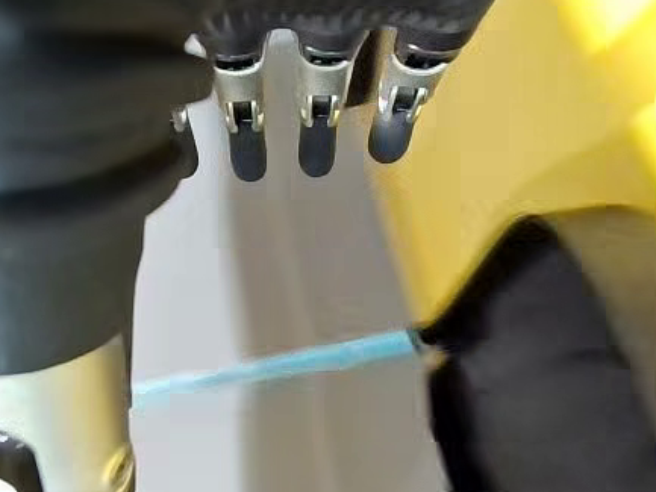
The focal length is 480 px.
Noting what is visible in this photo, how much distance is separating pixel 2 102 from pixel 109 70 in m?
0.01

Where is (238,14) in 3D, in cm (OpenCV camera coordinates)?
(-1.9, -4.8, 9.9)

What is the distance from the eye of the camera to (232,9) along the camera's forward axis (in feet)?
0.27

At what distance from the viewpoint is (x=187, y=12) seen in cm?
5.8

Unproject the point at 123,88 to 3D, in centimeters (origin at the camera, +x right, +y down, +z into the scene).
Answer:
(-2.4, -1.8, 5.4)

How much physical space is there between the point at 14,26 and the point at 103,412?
0.239ft

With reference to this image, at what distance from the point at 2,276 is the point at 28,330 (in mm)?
13

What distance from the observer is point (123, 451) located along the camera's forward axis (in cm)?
10.4

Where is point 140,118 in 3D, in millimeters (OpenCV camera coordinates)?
(-24, -16, 59)

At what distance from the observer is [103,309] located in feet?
0.25

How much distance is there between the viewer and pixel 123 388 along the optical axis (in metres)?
0.09

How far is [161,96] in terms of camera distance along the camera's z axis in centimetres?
5.9

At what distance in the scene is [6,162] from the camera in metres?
0.05

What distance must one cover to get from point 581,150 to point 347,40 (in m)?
0.26

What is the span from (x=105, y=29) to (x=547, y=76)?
375mm

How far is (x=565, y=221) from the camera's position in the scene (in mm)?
276

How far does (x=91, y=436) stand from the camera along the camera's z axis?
0.304ft
